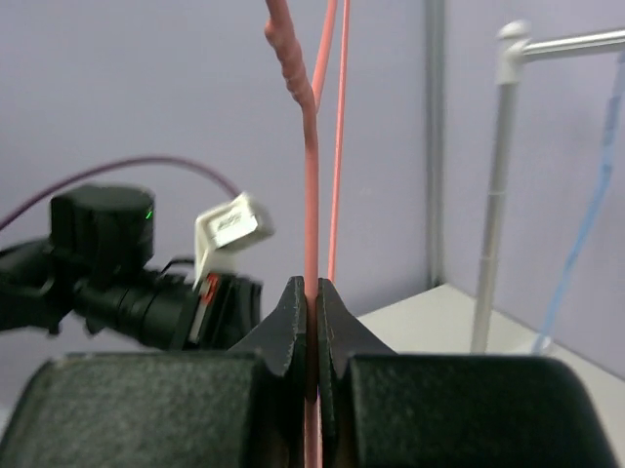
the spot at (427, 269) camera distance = 100.5cm
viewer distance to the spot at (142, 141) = 61.6cm
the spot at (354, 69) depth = 75.1cm
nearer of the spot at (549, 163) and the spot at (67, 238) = the spot at (67, 238)
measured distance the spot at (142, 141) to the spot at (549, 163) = 67.8cm
